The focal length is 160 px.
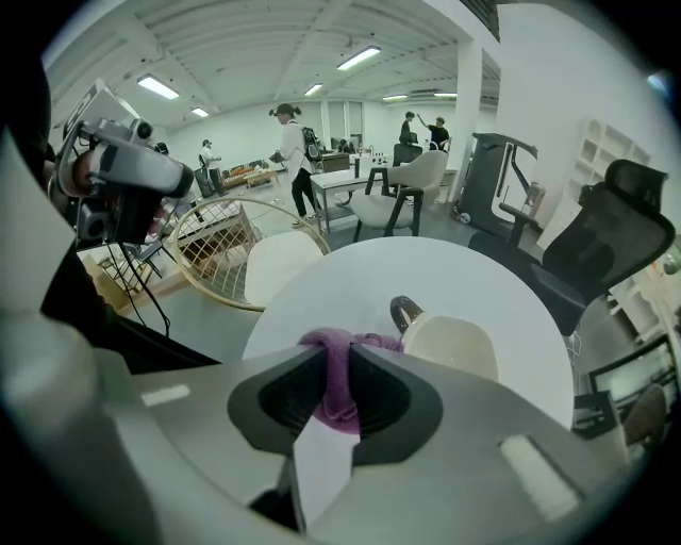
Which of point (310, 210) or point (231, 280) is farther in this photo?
point (310, 210)

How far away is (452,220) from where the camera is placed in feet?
5.443

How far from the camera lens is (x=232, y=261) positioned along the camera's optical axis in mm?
1325

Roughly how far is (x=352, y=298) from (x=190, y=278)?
0.361 metres

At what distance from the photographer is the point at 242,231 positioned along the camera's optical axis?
1.235m

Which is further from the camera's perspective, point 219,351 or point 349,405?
point 219,351

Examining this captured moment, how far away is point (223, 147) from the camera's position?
369.8 cm

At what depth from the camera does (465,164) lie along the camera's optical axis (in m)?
1.608

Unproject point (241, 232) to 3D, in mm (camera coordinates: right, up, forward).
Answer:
(-863, 291, 1244)

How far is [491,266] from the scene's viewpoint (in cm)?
25.7

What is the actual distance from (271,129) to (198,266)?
201.27 inches

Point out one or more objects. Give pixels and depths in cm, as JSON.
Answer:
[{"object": "round white table", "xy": [404, 270], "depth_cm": 27.7}, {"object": "small purple cloth", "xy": [342, 366], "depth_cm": 10.0}, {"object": "cream ceramic mug", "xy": [452, 346], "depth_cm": 11.9}]

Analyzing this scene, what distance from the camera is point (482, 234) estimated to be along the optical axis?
0.713 m

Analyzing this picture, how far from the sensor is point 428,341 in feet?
0.413

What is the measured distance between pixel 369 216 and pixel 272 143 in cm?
550.9

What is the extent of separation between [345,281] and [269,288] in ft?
1.129

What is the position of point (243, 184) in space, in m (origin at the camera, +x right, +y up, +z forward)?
(-3.300, 2.756, 4.600)

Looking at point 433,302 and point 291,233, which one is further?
point 291,233
